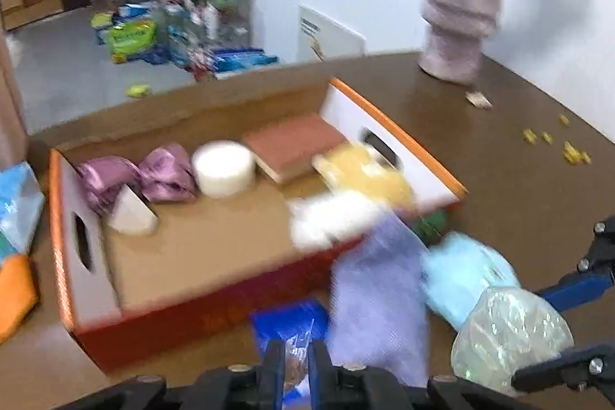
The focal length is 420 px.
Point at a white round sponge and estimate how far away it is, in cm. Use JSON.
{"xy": [225, 168], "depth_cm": 39.4}
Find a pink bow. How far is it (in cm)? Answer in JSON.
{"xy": [144, 171], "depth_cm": 38.4}
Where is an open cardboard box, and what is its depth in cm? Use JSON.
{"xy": [88, 232], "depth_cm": 33.7}
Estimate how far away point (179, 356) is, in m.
0.295
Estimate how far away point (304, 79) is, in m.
0.603
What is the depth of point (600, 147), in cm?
55.0
